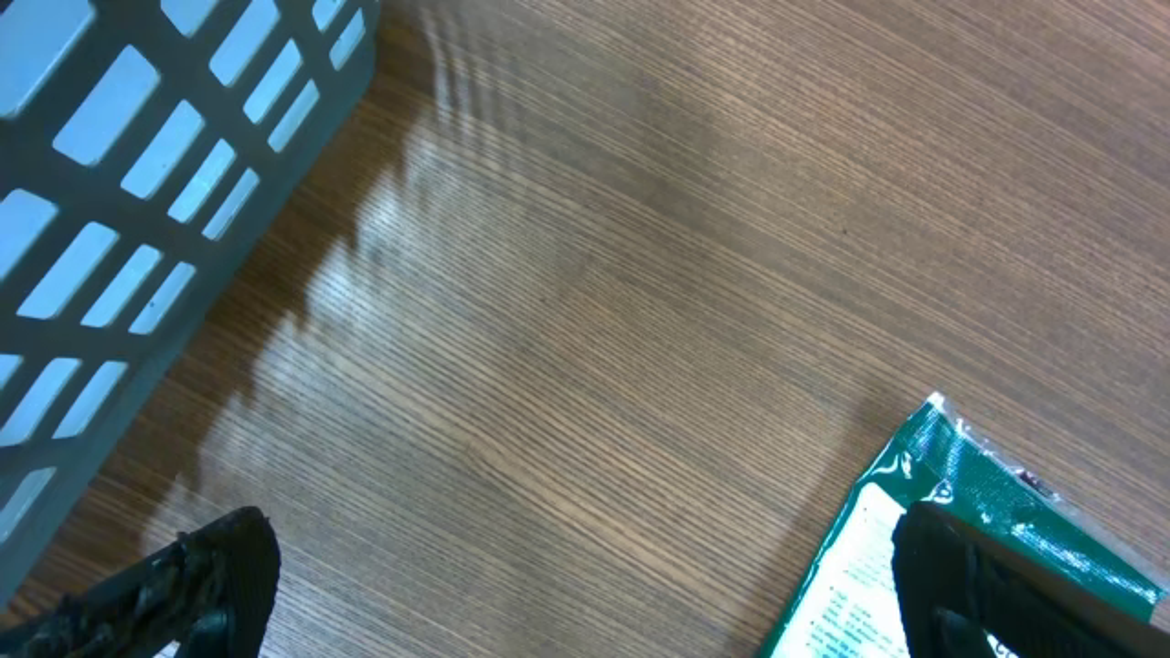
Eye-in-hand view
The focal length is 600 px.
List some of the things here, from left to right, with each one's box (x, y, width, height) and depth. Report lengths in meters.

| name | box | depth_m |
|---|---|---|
| gray plastic basket | [0, 0, 378, 603] | 0.143 |
| green plastic packet | [759, 393, 407, 265] | 0.232 |

